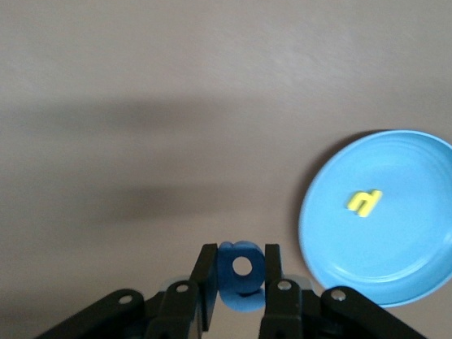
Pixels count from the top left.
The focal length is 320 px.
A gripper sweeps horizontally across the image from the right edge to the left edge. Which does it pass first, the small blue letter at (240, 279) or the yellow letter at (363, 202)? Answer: The yellow letter.
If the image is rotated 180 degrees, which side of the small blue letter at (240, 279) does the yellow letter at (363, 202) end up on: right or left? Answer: Left.
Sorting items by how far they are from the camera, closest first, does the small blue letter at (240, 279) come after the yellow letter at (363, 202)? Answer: No.
